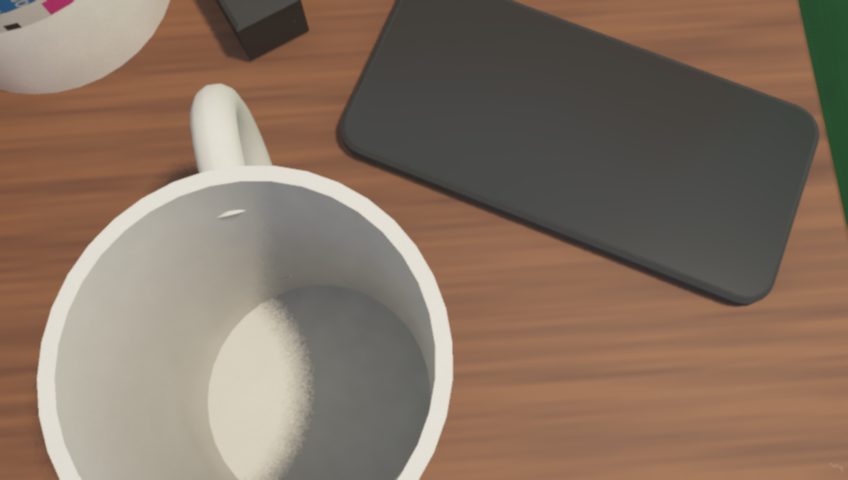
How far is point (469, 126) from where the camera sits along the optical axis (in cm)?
25.7

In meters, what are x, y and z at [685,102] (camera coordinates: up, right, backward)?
(0.045, 0.085, -0.259)

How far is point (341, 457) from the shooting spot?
0.773 ft

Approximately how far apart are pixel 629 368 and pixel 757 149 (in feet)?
0.27

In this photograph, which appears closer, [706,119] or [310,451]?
[310,451]

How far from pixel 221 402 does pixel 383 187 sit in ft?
0.28

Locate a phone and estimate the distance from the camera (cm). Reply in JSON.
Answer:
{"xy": [587, 140], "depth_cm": 25.6}

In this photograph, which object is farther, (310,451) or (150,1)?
(150,1)

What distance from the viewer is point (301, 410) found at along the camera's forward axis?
239 mm

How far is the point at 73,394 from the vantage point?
0.15m

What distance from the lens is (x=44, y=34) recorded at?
237mm

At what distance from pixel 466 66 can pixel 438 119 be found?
0.069ft

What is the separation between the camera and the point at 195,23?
27.5 cm

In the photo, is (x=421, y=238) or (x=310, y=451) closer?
(x=310, y=451)

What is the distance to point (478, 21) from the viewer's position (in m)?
0.27

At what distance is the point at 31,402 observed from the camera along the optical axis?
24.3 centimetres

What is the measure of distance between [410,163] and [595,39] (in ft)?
0.25

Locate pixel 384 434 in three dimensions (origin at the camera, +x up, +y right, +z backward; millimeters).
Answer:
(-58, -12, -237)
